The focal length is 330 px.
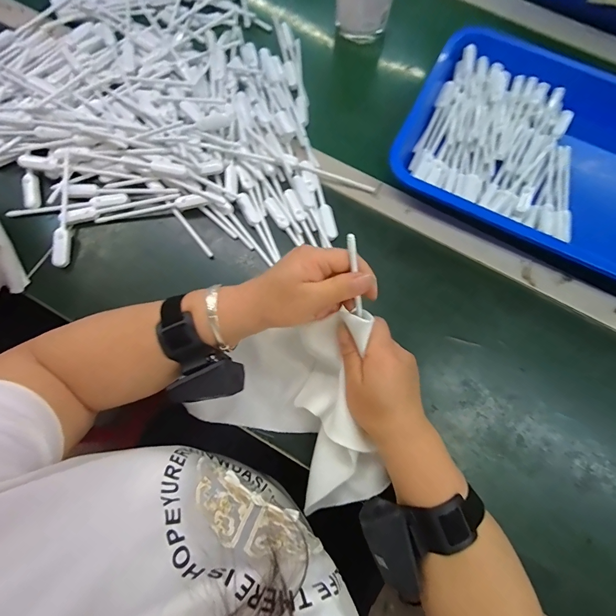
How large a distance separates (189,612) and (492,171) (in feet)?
1.660

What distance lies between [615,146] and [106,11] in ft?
2.436

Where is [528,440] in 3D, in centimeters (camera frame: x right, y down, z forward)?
(23.1, 13.9, 34.9)

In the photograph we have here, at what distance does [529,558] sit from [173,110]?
0.640m

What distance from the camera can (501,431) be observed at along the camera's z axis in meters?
0.352

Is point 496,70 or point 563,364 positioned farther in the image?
point 496,70

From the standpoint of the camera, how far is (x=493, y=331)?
0.376 meters

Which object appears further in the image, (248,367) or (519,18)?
(519,18)

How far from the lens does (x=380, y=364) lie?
0.280 meters

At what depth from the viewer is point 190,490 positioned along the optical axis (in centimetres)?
27.3

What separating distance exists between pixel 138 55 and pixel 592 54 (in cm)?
65.5

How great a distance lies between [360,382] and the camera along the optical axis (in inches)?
11.46

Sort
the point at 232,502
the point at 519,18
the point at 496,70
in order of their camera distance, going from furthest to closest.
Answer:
the point at 519,18 → the point at 496,70 → the point at 232,502

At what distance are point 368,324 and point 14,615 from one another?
0.260m

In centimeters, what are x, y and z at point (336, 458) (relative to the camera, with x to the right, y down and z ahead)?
(2.7, 14.5, 32.2)

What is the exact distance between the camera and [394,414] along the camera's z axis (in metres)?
0.273

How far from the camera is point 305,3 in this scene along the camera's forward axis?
1.961 feet

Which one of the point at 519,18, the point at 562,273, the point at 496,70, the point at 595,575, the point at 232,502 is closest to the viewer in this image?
the point at 232,502

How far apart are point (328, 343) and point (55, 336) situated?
9.81 inches

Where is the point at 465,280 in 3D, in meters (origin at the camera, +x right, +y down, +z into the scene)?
(0.188, -0.033, 0.399)

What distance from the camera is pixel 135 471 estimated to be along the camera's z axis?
25.9 cm

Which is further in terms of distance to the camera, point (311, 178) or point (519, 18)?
point (519, 18)

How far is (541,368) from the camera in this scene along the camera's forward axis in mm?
358
